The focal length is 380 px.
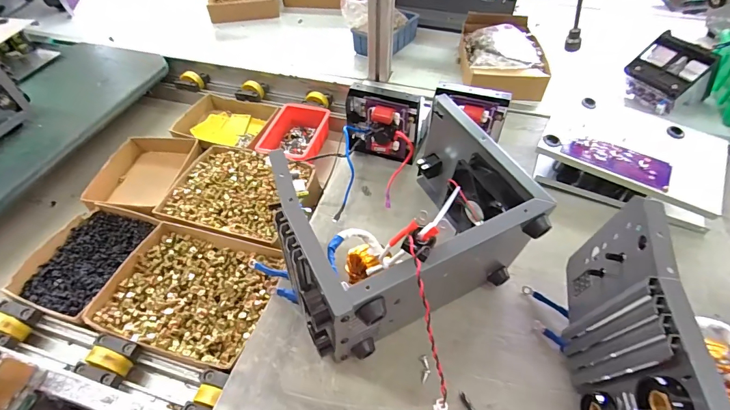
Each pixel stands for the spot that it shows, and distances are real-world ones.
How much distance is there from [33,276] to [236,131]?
0.40 m

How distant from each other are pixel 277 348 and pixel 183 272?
20.5 cm

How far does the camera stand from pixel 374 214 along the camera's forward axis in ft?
1.79

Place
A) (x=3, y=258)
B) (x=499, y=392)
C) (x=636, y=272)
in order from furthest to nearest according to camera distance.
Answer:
(x=3, y=258)
(x=499, y=392)
(x=636, y=272)

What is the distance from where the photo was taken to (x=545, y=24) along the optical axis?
895 millimetres

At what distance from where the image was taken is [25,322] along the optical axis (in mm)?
482

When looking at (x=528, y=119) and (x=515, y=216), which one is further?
(x=528, y=119)

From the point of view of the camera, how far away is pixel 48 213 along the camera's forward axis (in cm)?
67.2

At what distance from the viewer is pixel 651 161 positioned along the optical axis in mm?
509

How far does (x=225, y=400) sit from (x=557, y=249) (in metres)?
0.43

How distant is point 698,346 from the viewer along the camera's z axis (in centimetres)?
24.9

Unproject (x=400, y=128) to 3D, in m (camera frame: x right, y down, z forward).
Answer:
(0.052, -0.111, 0.553)

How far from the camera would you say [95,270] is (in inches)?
21.86

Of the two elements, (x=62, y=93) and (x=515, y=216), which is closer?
(x=515, y=216)

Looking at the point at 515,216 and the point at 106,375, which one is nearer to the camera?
the point at 515,216

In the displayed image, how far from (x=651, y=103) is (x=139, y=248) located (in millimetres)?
864

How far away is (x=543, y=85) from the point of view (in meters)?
0.69

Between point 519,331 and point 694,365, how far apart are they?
187 millimetres

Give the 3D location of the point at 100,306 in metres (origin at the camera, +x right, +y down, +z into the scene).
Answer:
(-0.339, 0.130, 0.491)

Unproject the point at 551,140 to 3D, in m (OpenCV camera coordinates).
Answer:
(0.261, -0.091, 0.536)

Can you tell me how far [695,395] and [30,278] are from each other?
0.76 metres

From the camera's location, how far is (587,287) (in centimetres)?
38.3

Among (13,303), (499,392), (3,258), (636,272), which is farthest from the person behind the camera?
(3,258)
